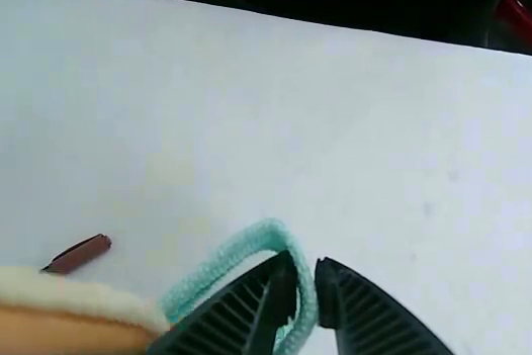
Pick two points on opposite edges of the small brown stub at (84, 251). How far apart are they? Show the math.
Physical size: about 4.5 cm
Opposite edges: (49, 272), (108, 238)
Size in the image = sqrt((108 - 49)^2 + (272 - 238)^2) = 68 px
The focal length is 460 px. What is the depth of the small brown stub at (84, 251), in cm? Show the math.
Distance from the camera = focal length * physical size / size in the image = 460 * 4.5 / 68 = 30.4 cm
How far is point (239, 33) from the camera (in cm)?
35.5
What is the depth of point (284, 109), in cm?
34.1
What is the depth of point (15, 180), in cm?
33.4
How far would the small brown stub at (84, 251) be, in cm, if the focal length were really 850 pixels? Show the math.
Distance from the camera = focal length * physical size / size in the image = 850 * 4.5 / 68 = 56.2 cm
